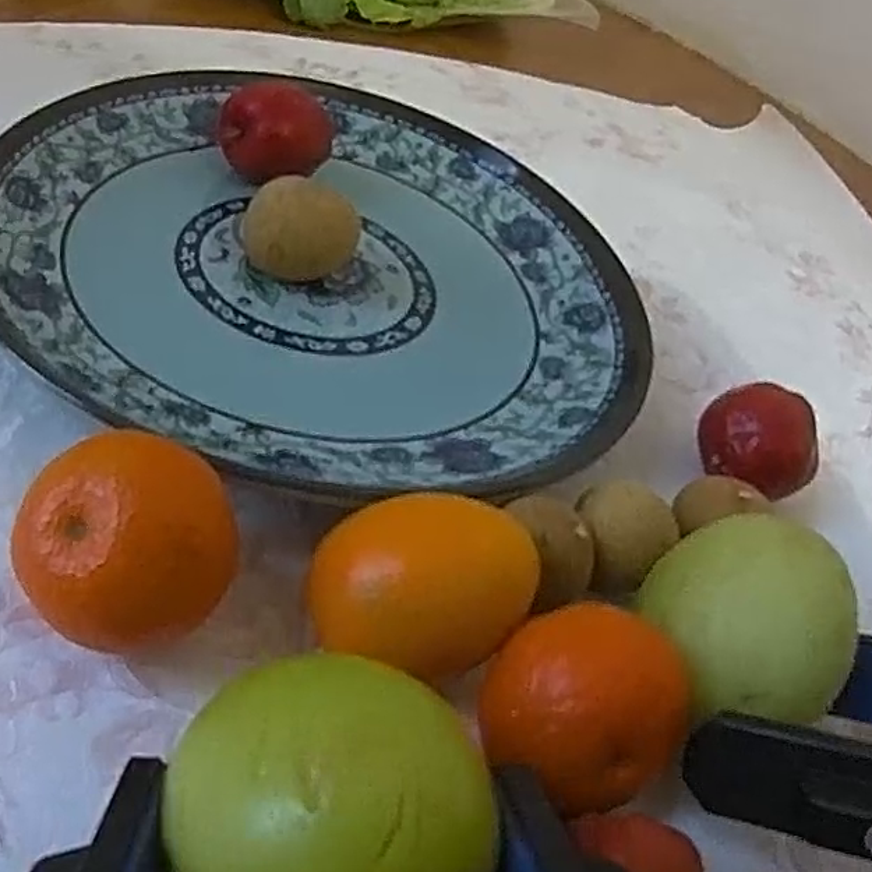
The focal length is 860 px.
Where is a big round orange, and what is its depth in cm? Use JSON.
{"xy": [120, 546], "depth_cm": 12.0}
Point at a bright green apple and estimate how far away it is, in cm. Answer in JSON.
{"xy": [329, 809], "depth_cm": 9.1}
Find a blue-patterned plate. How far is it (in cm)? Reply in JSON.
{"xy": [477, 350], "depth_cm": 20.4}
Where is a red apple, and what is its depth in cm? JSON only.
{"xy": [275, 130], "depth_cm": 20.8}
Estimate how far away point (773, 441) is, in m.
0.19
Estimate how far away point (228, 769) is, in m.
0.10
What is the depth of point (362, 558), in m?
0.13
